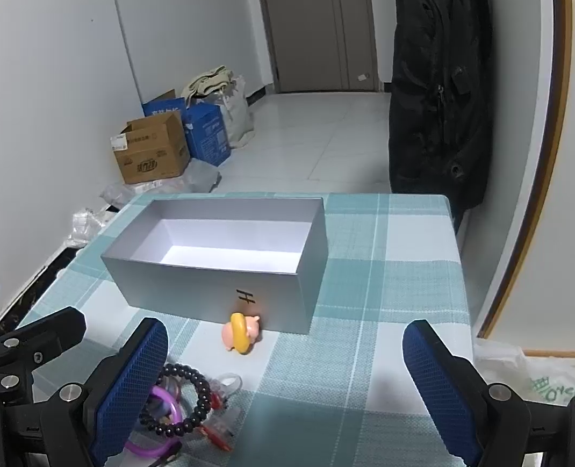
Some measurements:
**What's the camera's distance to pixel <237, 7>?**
I'd estimate 76.9 inches.

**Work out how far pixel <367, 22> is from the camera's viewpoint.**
I'd say 77.9 inches.

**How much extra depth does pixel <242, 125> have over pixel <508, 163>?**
Roughly 52.8 inches farther from the camera.

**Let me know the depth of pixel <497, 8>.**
Approximately 11.7 inches.

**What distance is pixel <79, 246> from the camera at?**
Roughly 41.3 inches from the viewpoint.

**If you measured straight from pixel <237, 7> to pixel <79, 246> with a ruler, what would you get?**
Roughly 76.4 inches.

